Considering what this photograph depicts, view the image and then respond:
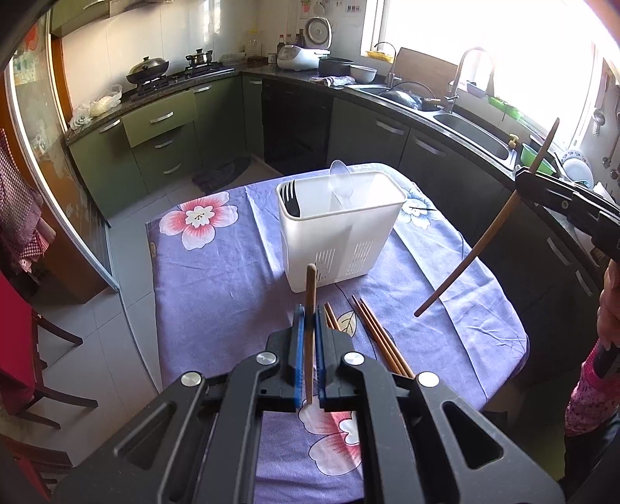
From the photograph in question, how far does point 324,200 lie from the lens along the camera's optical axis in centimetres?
29.1

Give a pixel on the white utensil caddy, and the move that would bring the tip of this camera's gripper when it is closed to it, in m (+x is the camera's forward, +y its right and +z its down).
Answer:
[341,229], offset (0.125, 0.036, -0.061)

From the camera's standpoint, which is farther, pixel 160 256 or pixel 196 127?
pixel 196 127

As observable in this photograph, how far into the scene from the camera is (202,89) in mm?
1182

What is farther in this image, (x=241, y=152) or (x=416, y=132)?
(x=241, y=152)

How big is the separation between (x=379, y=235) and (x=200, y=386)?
0.271m

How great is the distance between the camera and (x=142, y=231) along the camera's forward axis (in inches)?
52.84

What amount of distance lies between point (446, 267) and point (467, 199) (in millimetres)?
491

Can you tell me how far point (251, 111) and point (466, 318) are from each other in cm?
174.0

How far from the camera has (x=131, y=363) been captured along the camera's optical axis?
832mm

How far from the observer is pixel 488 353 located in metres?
0.291

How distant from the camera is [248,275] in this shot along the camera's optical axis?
0.366m

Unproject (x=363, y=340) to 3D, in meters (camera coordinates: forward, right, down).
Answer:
(0.311, 0.077, 0.120)

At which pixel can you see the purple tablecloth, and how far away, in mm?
[217, 279], 357 mm

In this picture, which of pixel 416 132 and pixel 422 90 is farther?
pixel 422 90

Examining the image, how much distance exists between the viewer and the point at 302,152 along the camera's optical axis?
1.318 m

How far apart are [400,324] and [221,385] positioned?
0.313 metres

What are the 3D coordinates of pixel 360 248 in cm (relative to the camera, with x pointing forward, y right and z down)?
(30.3, 6.7, -0.7)

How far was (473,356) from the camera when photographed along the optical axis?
289 millimetres
